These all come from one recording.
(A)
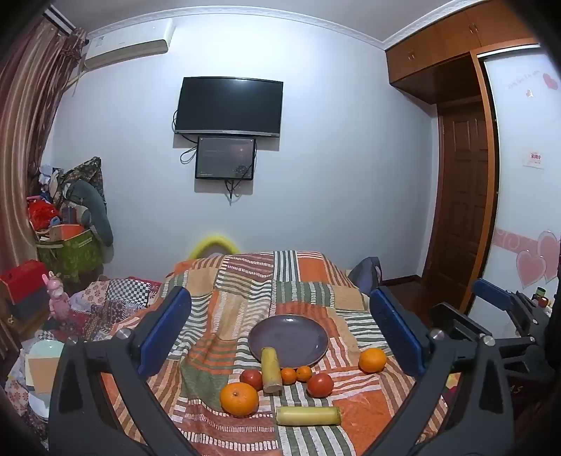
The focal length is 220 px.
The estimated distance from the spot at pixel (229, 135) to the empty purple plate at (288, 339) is 125 centimetres.
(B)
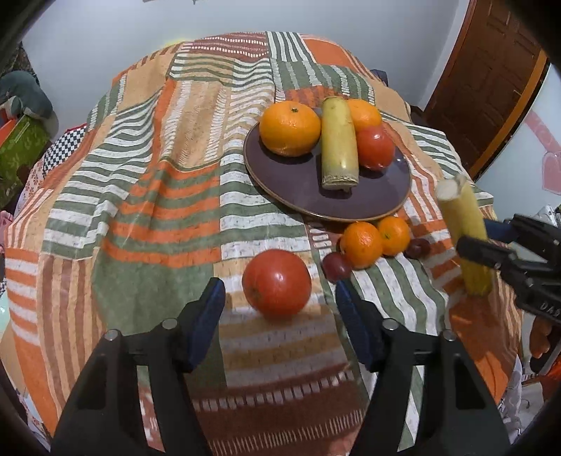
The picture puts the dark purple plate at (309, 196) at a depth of 20 centimetres.
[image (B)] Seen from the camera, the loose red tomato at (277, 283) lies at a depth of 12 centimetres.
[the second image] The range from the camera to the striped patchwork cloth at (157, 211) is 18 centimetres.
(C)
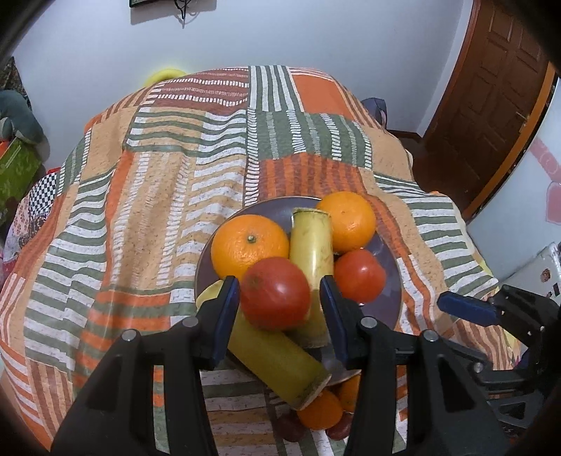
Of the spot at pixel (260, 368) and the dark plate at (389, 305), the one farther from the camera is the dark plate at (389, 305).
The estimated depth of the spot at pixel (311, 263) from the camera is 15 centimetres.
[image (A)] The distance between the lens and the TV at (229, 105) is 124 centimetres.
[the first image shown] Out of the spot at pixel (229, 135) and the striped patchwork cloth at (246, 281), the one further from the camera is the spot at pixel (229, 135).
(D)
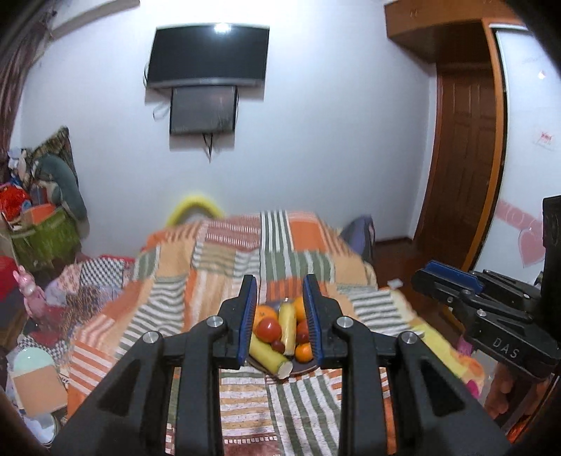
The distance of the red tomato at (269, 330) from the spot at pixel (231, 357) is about 29 centimetres.
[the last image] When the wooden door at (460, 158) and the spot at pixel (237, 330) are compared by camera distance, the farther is the wooden door at (460, 158).
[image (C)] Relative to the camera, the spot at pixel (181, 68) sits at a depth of 76 centimetres.
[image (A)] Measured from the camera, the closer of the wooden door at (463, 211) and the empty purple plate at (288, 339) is the empty purple plate.
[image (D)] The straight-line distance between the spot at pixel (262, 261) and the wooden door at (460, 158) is 192 centimetres.
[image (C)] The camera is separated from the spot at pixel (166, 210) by 22 centimetres.
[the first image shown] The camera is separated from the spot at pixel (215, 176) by 132 centimetres.
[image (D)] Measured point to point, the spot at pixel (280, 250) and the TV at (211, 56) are 114 centimetres apart.
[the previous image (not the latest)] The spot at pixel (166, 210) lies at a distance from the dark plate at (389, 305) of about 26 centimetres.
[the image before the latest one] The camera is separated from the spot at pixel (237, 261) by 15 centimetres.
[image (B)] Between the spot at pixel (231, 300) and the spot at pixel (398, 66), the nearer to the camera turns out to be the spot at pixel (231, 300).
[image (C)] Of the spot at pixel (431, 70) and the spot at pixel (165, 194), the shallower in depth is the spot at pixel (165, 194).
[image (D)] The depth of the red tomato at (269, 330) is 32 centimetres.
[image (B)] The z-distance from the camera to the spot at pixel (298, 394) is 11 centimetres.
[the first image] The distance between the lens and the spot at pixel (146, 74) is 108 centimetres.
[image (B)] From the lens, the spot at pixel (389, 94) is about 38 centimetres away.
